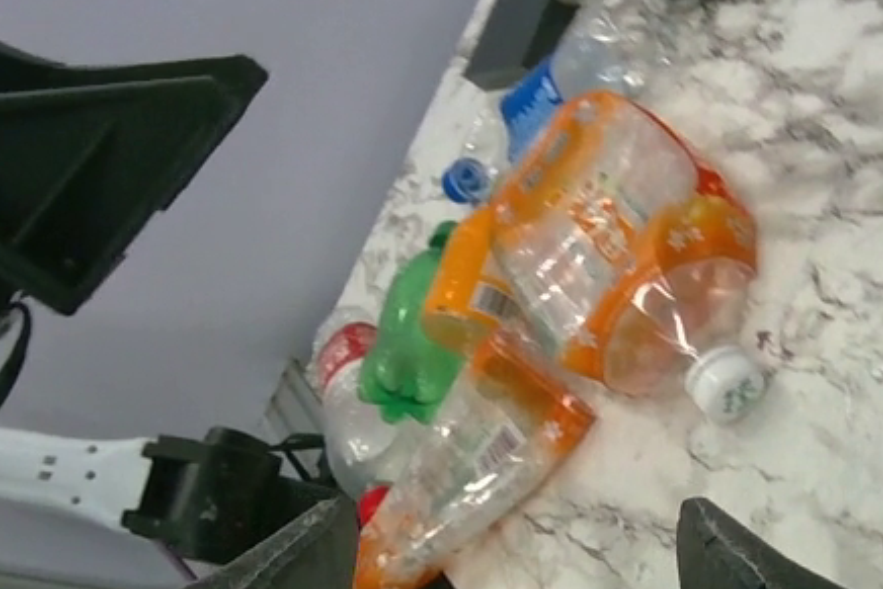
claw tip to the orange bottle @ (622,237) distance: 26.0 centimetres.
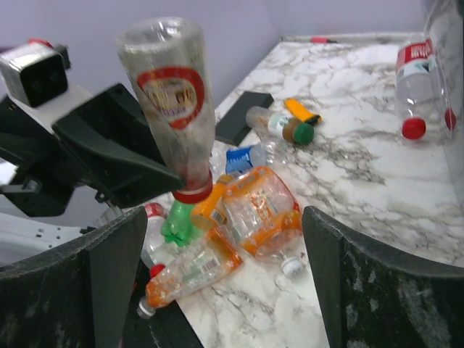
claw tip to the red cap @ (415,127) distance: 40.7 centimetres.
